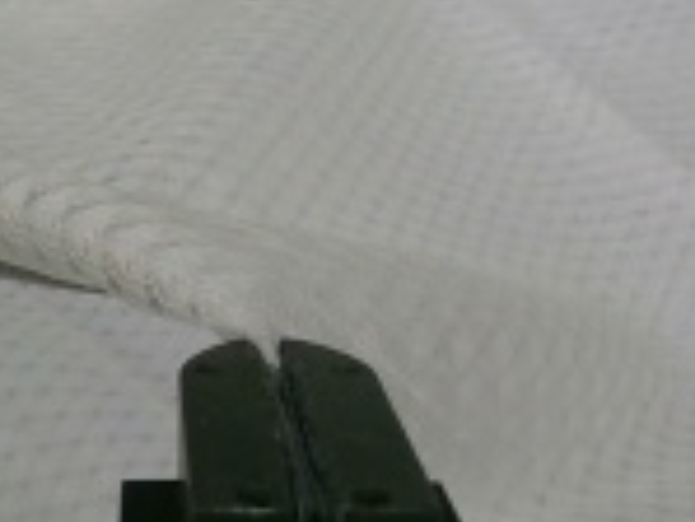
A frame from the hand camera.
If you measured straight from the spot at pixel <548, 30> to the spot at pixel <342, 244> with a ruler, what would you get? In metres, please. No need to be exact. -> Straight-line distance, the spot at pixel <548, 30> to the spot at pixel <342, 244>: 0.09 metres.
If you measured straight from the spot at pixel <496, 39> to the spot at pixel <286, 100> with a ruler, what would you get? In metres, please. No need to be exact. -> Straight-line distance, the spot at pixel <496, 39> to the spot at pixel <286, 100>: 0.06 metres.
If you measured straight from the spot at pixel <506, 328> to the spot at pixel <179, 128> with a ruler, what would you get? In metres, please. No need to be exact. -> Straight-line distance, the spot at pixel <506, 328> to the spot at pixel <179, 128>: 0.10 metres.
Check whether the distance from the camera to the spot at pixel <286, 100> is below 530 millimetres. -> yes
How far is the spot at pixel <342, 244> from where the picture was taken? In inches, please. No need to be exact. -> The spot at pixel <342, 244> sits 10 inches from the camera.
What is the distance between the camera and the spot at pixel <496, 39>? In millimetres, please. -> The camera is separated from the spot at pixel <496, 39> by 293 millimetres.
